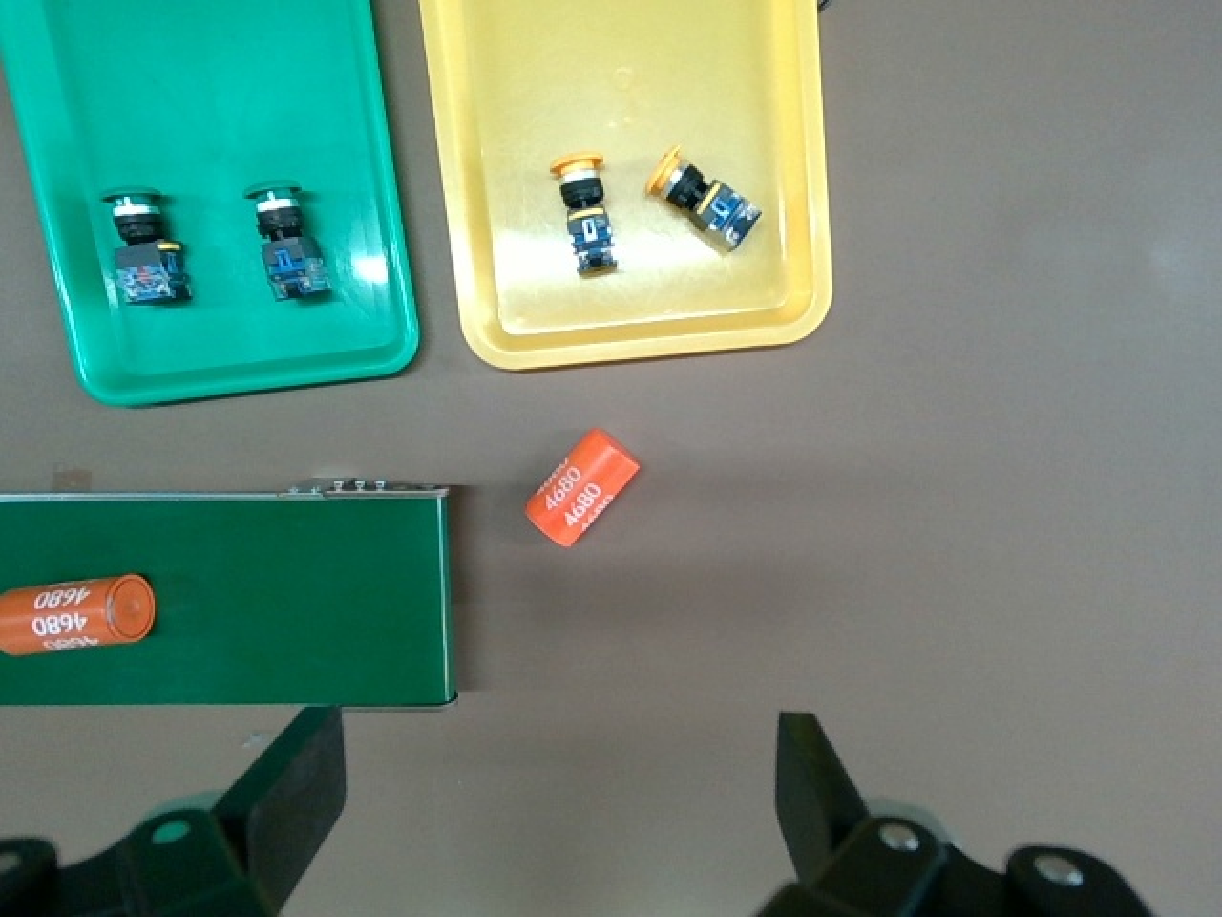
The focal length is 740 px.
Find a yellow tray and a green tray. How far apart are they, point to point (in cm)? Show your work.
Yellow tray: at (611, 79), depth ≈ 52.2 cm
Green tray: at (193, 79), depth ≈ 52.2 cm
Gap in the image plane ≈ 29.8 cm
Depth gap = 52.2 - 52.2 = 0.0 cm
Distance = √(gap in the image plane² + depth gap²) = √(29.8² + 0.0²) = 29.8 cm
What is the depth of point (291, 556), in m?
0.507
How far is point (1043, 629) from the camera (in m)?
0.585
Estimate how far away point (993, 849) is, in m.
0.615
